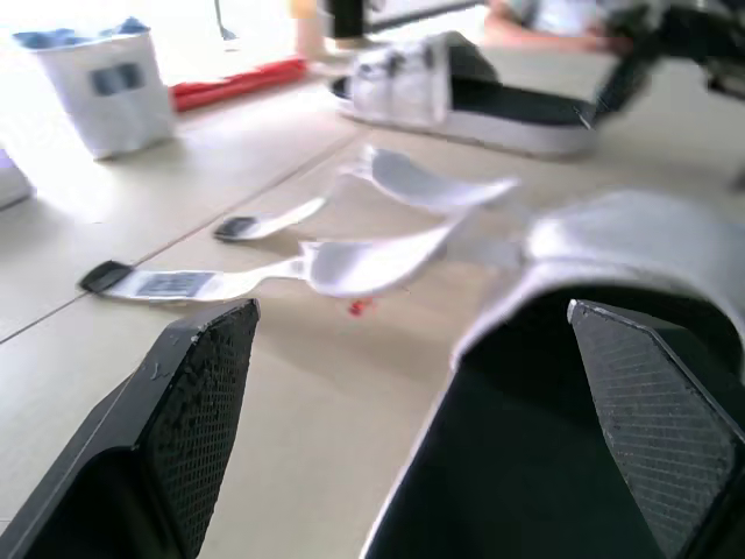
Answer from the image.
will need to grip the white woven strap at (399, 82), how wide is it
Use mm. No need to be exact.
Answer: 64mm
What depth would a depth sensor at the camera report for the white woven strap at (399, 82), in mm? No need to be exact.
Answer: 384mm
